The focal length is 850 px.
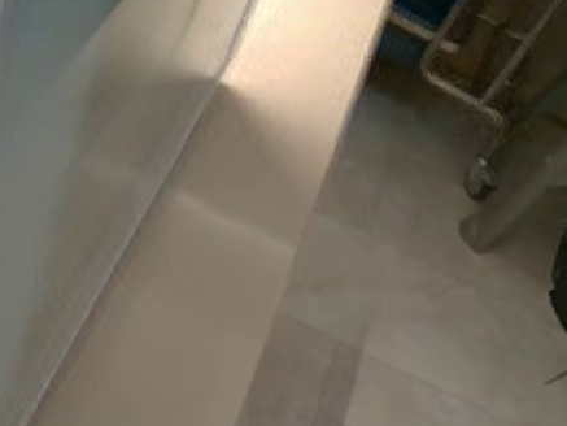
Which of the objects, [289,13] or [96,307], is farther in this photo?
[289,13]

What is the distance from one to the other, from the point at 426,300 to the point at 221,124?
140.3 cm

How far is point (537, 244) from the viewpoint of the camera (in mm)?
2187

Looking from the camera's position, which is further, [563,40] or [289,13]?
[563,40]

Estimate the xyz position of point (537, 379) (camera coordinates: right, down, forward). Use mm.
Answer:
(554, 368, 1881)

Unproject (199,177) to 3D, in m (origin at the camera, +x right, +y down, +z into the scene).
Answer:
(-0.051, -0.021, 0.509)

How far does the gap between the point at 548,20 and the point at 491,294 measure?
2.104 feet

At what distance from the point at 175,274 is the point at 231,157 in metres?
0.108

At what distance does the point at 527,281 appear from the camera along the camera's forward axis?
208.5cm

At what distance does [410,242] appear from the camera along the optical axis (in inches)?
78.55

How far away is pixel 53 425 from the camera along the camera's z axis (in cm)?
36.4

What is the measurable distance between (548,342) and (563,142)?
0.453 meters

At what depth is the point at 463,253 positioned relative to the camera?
2051 mm

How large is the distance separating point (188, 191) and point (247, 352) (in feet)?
0.365

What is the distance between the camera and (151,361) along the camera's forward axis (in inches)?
16.06

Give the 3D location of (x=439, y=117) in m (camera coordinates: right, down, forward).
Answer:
(0.415, -0.253, 2.367)

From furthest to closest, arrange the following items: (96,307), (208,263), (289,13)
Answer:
(289,13) → (208,263) → (96,307)

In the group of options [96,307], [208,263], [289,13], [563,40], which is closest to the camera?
[96,307]

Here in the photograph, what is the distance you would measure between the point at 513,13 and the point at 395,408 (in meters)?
0.994

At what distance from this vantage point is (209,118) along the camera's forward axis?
0.550m

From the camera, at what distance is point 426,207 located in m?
2.099

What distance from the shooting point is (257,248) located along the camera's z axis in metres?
0.487

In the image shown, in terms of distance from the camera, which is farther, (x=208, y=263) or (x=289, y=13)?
(x=289, y=13)
